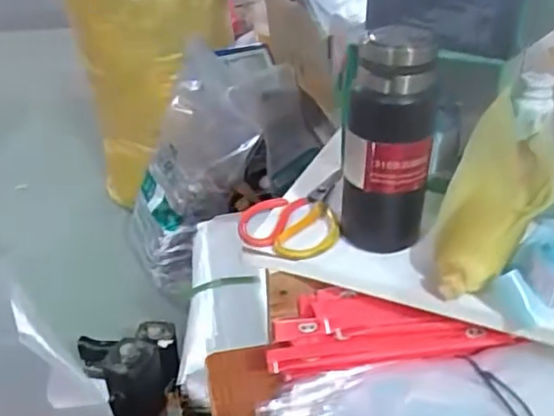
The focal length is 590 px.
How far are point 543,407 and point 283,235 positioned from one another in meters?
0.289

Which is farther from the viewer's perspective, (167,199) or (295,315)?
(167,199)

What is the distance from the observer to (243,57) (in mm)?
1530

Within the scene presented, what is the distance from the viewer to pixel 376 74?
51.6 cm

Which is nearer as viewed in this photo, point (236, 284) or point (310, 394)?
point (310, 394)

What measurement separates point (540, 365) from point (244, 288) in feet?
1.878

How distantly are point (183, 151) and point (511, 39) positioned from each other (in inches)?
37.88

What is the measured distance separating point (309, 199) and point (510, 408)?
0.296 meters

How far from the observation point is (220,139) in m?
1.373

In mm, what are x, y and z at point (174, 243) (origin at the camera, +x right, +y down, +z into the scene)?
(-254, 88, 1448)

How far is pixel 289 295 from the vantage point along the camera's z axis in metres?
0.635

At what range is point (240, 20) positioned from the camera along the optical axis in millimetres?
2619

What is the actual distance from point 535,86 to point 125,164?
4.074ft

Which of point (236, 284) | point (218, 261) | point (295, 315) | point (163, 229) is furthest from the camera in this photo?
point (163, 229)

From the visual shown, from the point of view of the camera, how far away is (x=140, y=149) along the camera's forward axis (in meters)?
1.627

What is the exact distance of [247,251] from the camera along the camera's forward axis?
0.612m

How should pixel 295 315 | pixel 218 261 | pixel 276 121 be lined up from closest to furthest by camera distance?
pixel 295 315, pixel 218 261, pixel 276 121

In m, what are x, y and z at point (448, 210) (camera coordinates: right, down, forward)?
(0.168, 0.003, 0.583)

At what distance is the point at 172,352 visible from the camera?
1055mm

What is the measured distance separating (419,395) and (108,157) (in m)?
1.370

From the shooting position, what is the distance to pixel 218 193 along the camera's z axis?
57.07 inches

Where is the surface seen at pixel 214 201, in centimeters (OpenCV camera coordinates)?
(-15.7, -1.6, 146.4)

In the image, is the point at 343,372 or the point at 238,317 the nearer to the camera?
the point at 343,372
